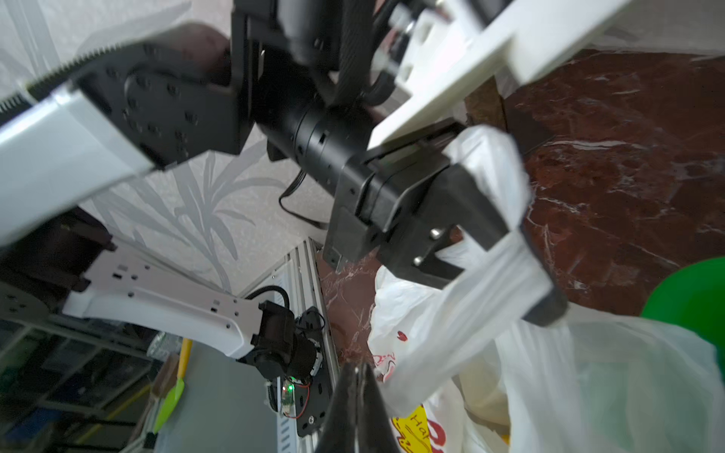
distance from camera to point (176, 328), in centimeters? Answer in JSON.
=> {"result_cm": 30.3}
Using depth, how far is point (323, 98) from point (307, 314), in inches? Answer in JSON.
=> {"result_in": 18.0}
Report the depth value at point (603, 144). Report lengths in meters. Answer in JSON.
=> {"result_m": 0.382}
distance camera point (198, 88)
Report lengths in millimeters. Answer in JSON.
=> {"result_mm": 130}
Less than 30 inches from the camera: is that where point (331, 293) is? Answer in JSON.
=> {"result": true}
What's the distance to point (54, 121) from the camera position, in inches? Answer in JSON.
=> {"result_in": 5.5}
